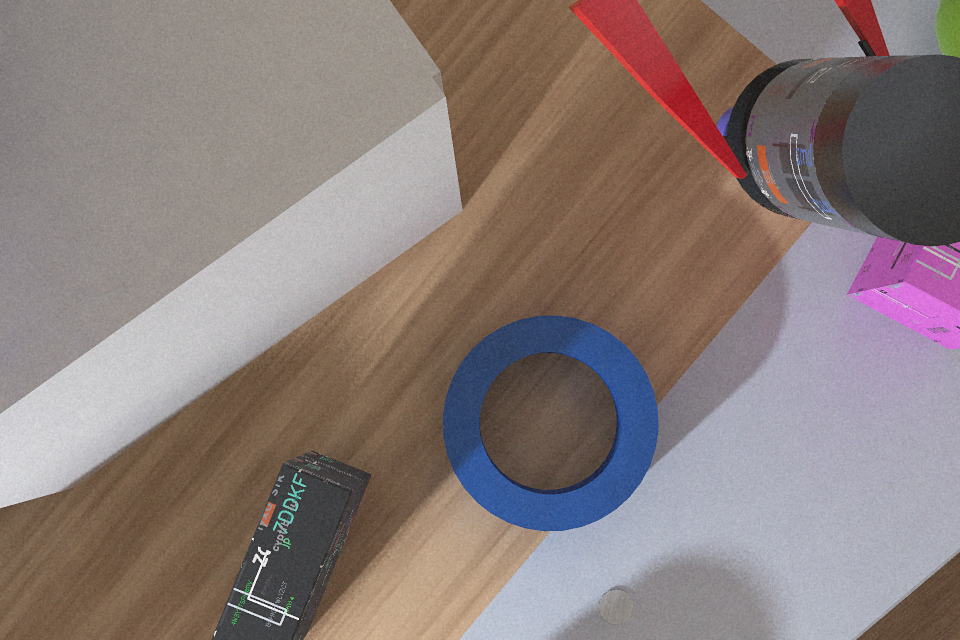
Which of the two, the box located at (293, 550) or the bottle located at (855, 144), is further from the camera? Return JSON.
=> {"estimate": "box"}
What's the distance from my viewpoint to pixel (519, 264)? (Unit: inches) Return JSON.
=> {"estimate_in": 49.7}
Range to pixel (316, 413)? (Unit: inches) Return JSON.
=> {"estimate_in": 49.7}
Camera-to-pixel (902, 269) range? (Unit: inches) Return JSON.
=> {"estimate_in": 43.8}
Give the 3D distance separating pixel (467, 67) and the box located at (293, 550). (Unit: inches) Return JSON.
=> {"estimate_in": 12.7}
